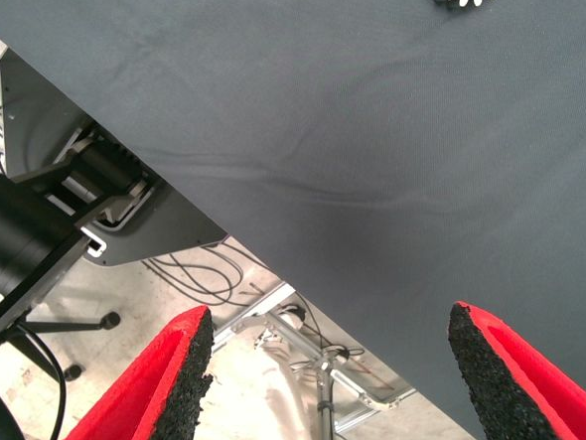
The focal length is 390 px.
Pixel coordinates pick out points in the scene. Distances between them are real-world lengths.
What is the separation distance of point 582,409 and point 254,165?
23.6 centimetres

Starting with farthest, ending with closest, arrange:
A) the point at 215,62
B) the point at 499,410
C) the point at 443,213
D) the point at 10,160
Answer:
the point at 10,160
the point at 443,213
the point at 215,62
the point at 499,410

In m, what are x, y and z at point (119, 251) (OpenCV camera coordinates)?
(-0.465, 0.085, 1.026)

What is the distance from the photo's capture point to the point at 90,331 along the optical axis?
167.3 centimetres

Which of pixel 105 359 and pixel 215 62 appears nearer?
pixel 215 62

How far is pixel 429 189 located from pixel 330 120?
8.9 cm

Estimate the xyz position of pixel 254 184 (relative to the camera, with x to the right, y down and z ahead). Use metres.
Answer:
(-0.028, -0.026, 0.282)

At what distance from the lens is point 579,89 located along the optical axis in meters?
0.241

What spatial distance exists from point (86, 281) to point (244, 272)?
0.650 meters

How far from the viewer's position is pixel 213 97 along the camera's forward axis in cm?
25.4

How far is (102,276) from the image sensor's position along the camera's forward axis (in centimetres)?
152.9

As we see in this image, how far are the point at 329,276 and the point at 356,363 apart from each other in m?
1.501

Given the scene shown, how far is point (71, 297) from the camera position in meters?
1.581

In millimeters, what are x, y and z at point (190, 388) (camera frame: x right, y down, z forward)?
(-22, 36, 80)

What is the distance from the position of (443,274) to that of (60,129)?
2.892ft

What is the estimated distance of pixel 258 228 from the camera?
0.299m

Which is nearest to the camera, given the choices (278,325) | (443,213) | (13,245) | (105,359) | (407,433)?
(443,213)

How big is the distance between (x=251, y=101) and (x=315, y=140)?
5.0 cm

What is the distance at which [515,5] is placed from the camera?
0.726 feet

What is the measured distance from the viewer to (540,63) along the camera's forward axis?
0.235 m

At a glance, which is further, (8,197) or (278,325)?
(278,325)

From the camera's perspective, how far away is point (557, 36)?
0.228m

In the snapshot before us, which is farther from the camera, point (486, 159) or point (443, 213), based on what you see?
point (443, 213)
